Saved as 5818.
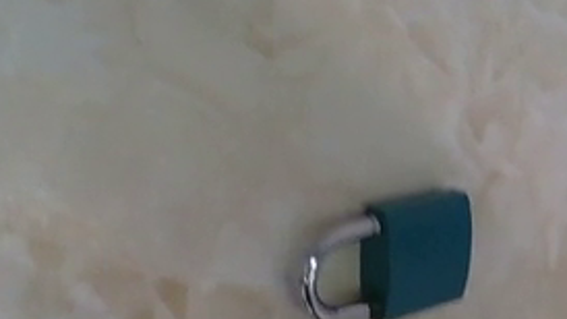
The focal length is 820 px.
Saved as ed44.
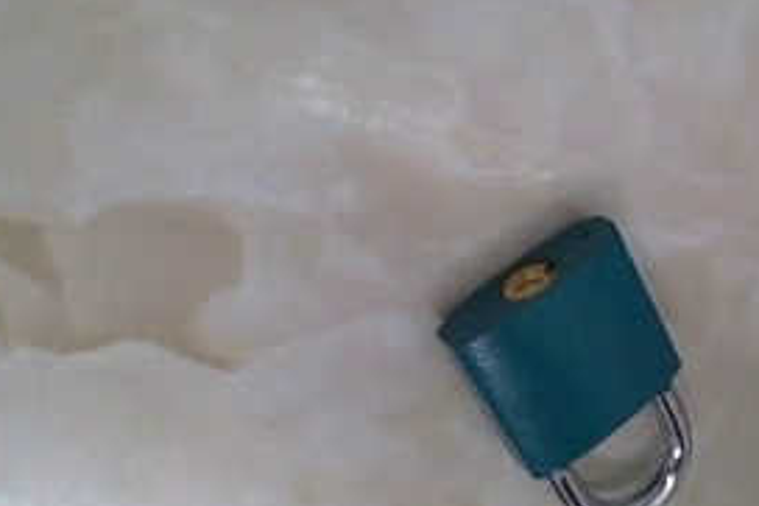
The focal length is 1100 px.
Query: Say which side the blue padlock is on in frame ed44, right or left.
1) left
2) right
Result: 2)
